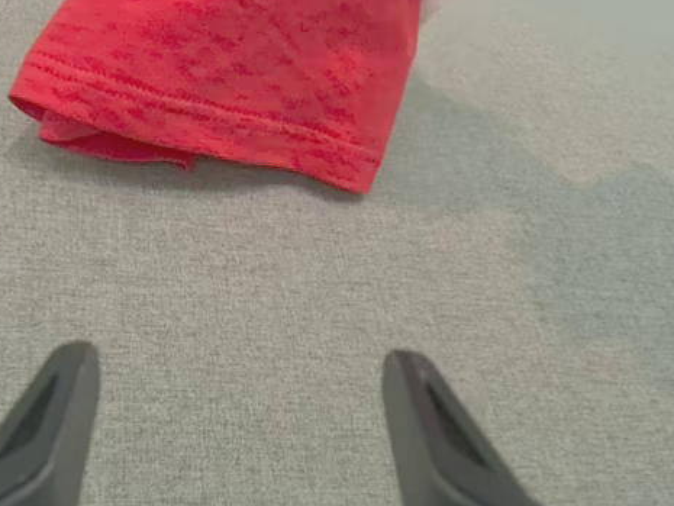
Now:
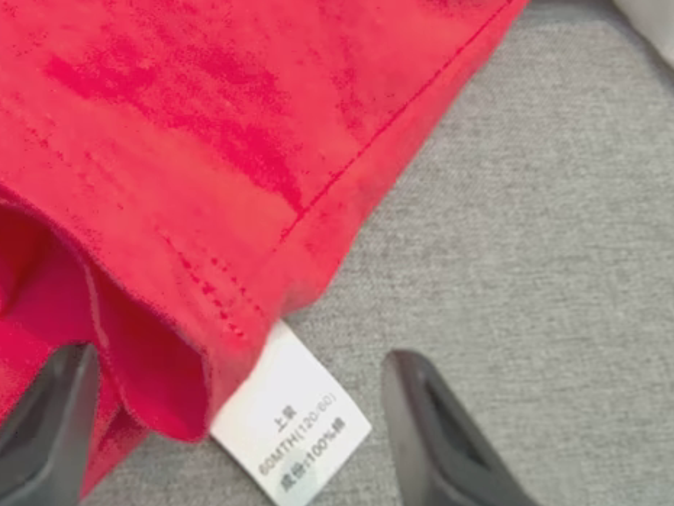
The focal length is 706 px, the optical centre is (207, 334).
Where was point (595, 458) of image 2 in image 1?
[360, 398]
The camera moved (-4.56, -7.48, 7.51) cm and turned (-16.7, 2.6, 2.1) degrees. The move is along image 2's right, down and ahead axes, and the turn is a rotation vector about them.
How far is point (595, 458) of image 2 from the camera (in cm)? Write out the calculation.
In image 1: (360, 398)
Lens distortion: small
With the camera's turn undone = (360, 398) rotated by (16.7, -2.6, -2.1) degrees = (327, 185)
Shift in y = 185 - 458 = -273 px
Pixels from centre = 185 - 334 = -149 px
Depth = (focal length * move down - pixels from centre * move ahead) / shift = (706 * (-7.48) - (-149) * 7.51) / (-273) = (-5280.88 - (-1118.99)) / (-273) = -4161.89 / (-273) = 15.2 cm
